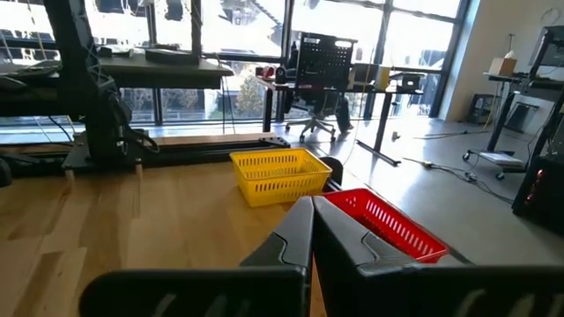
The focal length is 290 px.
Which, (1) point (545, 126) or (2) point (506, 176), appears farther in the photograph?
(2) point (506, 176)

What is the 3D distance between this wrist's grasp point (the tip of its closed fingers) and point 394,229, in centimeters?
31.2

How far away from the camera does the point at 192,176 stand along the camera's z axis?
539mm

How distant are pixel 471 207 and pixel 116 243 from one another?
259.9 centimetres

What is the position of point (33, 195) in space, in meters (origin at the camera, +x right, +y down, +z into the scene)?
(-0.387, 0.055, 0.430)

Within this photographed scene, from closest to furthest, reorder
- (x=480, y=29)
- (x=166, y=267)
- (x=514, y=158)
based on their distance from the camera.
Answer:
1. (x=166, y=267)
2. (x=514, y=158)
3. (x=480, y=29)

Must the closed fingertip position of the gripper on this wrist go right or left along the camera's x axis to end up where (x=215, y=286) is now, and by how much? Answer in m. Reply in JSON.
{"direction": "left", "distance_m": 0.019}

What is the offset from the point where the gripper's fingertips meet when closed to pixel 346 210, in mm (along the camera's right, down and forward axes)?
(78, 57, 315)

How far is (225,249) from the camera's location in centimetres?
36.2

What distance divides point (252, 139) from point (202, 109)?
305.1cm

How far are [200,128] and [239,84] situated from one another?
72.2cm

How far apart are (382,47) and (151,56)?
397.2 centimetres

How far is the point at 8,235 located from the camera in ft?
1.138

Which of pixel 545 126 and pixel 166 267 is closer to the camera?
pixel 166 267

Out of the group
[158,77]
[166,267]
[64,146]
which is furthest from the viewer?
[158,77]

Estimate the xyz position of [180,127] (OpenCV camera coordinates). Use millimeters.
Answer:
(-1316, -389, 3497)

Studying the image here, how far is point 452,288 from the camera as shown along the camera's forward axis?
0.035 meters

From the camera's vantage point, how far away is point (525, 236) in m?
1.974

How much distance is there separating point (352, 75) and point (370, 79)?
294mm

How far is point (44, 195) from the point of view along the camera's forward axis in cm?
43.3

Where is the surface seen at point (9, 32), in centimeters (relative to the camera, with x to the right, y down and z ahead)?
(-258.8, -117.8, 264.0)

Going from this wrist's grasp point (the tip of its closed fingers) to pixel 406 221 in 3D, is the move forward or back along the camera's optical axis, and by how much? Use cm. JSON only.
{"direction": "forward", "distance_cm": 25.5}

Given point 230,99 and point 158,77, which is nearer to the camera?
point 158,77

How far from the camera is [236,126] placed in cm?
352.1

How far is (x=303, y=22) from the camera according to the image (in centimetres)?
363.4

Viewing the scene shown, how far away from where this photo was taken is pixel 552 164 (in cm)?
209.6

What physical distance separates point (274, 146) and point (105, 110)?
0.352 m
